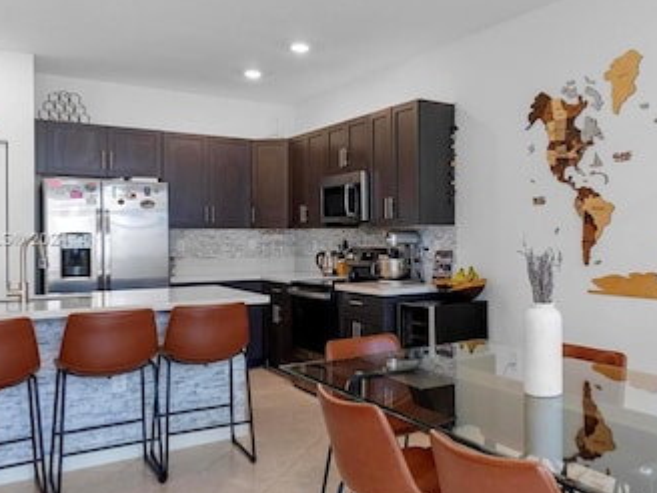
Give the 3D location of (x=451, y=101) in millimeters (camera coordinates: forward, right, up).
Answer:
(4782, 973, 1133)

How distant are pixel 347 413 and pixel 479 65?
333 centimetres

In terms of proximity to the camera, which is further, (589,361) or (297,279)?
(297,279)

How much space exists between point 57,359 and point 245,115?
4118 mm

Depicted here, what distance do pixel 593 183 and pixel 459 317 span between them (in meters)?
1.37

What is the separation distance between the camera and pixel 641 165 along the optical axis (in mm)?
3232

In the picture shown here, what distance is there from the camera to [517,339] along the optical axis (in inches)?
163

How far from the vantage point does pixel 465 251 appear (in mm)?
4680

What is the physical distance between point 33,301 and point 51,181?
6.29ft

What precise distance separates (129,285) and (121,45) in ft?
6.77

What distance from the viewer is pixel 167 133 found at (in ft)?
21.2

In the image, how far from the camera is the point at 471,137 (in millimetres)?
4590

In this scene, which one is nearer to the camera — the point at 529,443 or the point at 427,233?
the point at 529,443

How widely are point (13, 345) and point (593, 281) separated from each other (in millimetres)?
3052

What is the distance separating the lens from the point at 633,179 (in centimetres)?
327

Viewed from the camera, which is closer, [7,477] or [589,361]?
[589,361]

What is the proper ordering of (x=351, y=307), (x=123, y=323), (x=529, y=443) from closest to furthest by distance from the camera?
(x=529, y=443), (x=123, y=323), (x=351, y=307)

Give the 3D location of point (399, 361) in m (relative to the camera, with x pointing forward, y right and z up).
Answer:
(2.82, 0.33, -0.52)

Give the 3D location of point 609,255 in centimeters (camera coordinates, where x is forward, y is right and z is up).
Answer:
(343, 164, -5)

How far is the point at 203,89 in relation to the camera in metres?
6.63

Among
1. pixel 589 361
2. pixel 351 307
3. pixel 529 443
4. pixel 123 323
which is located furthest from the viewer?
pixel 351 307

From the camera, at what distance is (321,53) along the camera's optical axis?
17.0 feet

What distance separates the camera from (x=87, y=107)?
640 cm
